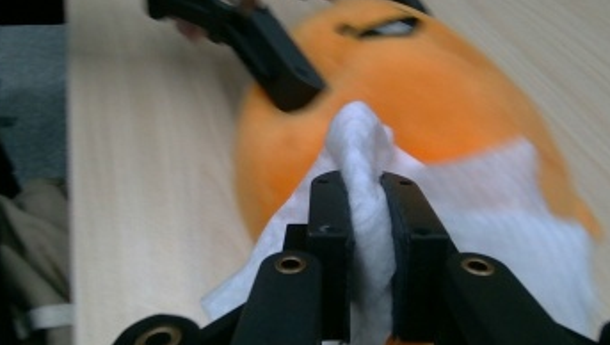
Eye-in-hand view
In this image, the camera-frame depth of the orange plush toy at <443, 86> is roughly 0.13 meters.
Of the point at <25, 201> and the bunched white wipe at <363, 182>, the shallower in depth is the bunched white wipe at <363, 182>.
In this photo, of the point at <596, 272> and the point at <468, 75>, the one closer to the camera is the point at <468, 75>.
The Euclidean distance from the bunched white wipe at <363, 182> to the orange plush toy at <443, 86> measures 0.06 meters.
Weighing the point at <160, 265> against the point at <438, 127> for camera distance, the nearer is the point at <438, 127>.
